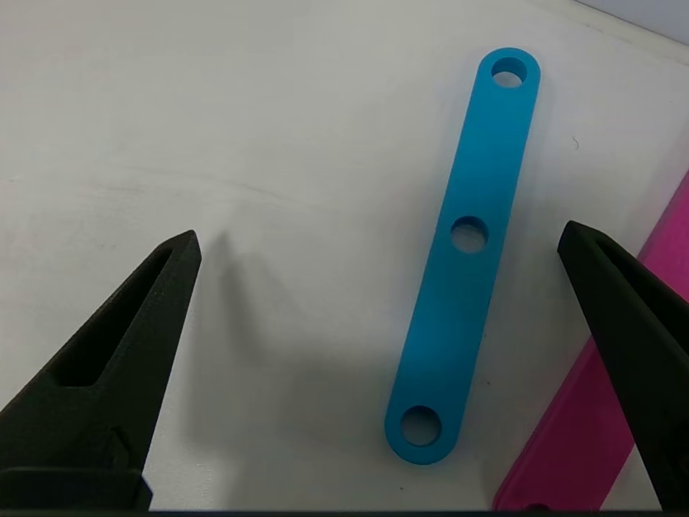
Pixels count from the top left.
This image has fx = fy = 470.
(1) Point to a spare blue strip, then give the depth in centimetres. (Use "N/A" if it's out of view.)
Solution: (466, 266), 12.1 cm
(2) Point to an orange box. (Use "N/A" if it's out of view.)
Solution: N/A
